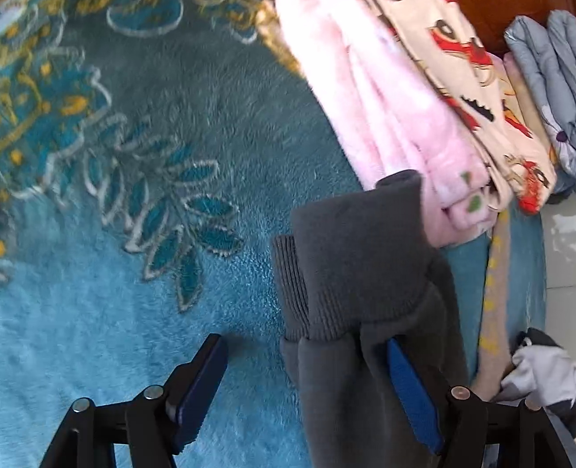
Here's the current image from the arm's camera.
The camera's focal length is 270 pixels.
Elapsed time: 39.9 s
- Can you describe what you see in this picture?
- A dark grey folded cloth lies on a teal-blue fabric with a leafy pattern, next to a row of folded fabrics in pink, cream and grey-blue, with dark gripper fingers at the bottom edge.
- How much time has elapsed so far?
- 39.9 seconds have elapsed.
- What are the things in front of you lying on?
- A teal-blue patterned fabric
- camera to the folded pink blanket @ (x=388, y=108) distance pls
A rough figure will do.
- 18cm
- Is the spot at (x=218, y=313) in front of the teal flowered blanket @ (x=121, y=263), as seen from the camera? (yes/no)
- no
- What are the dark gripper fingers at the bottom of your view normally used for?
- They are used for grasping and holding objects.
